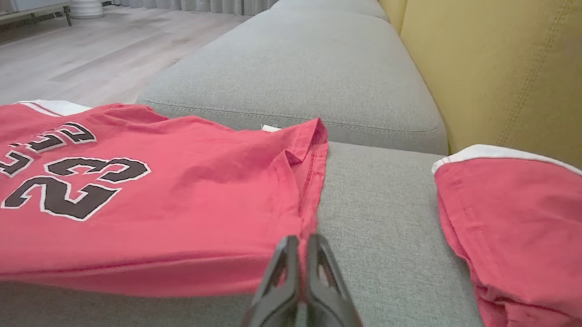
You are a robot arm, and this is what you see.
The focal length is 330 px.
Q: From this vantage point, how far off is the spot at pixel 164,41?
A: 2.375m
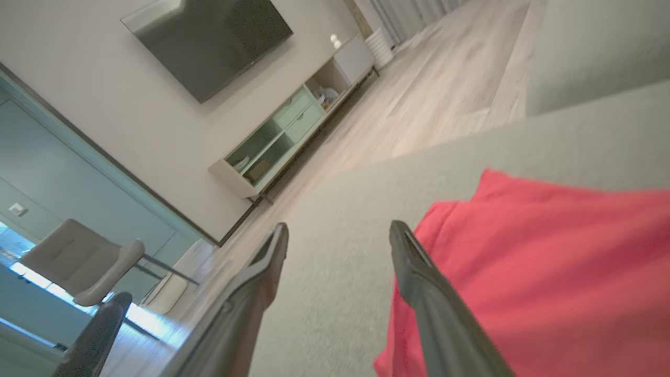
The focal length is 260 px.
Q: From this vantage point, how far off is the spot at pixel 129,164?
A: 1.749m
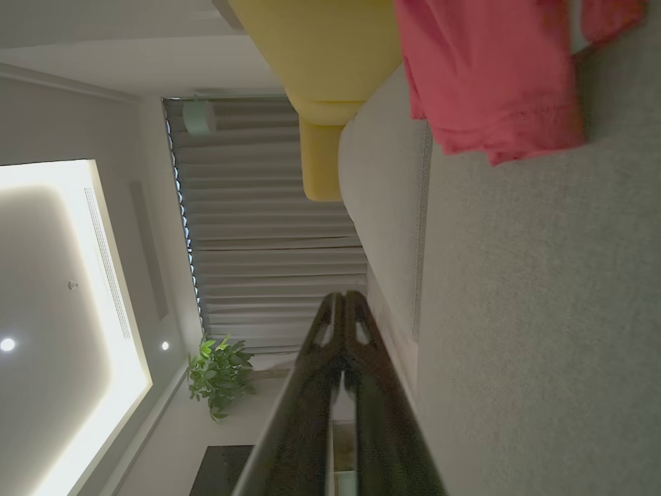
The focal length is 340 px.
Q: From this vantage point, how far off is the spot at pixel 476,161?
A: 0.247m
